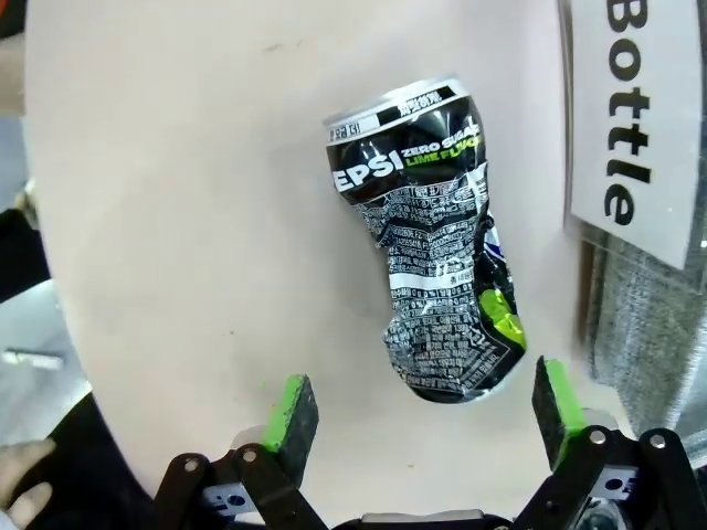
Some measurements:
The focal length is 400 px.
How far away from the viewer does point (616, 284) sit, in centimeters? Roughly 14.8cm
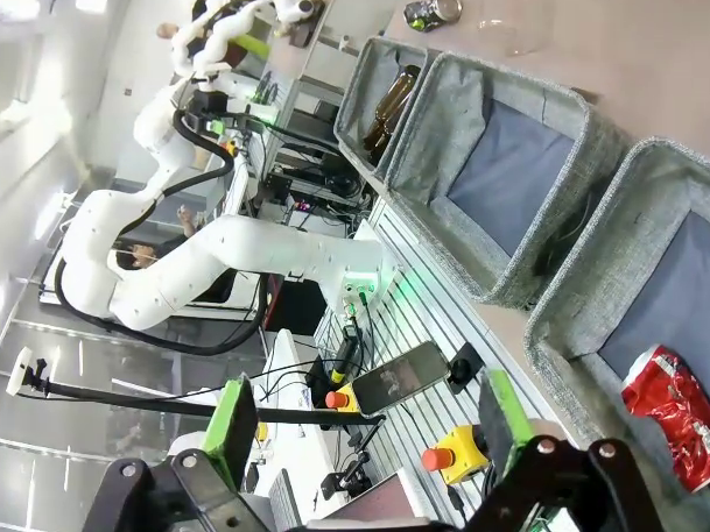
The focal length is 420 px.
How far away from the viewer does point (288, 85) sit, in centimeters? Roughly 210.6cm
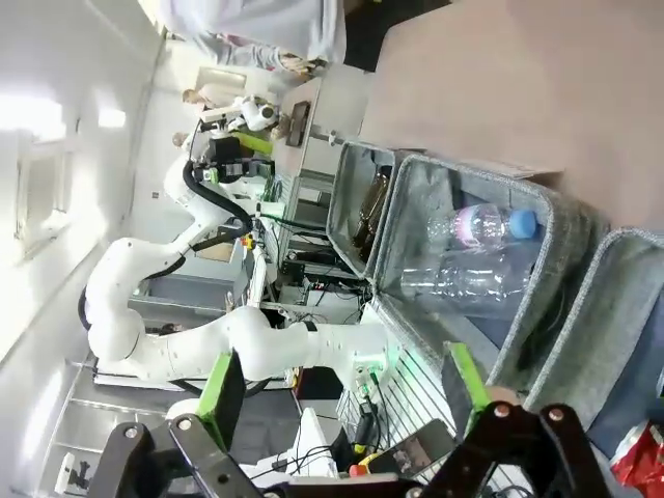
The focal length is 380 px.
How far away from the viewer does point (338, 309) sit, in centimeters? Roughly 262.8cm
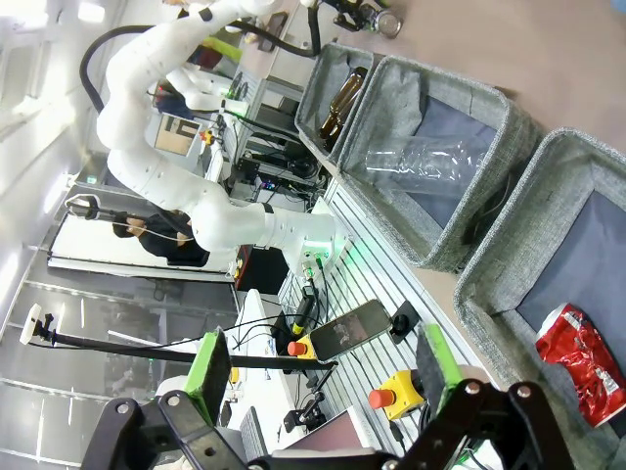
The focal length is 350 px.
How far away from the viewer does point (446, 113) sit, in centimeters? Roughly 50.3cm
